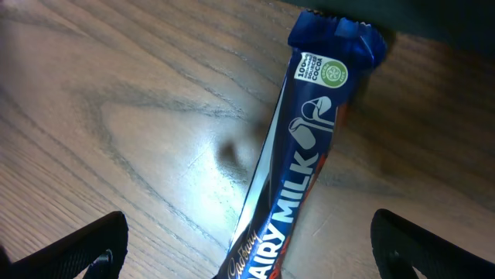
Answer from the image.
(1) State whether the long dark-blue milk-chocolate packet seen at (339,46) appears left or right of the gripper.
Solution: Right
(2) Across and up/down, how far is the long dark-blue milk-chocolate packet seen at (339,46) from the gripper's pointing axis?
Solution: Right 3.5 centimeters, up 6.4 centimeters
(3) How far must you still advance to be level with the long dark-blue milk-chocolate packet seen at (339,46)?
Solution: Around 2.7 centimeters
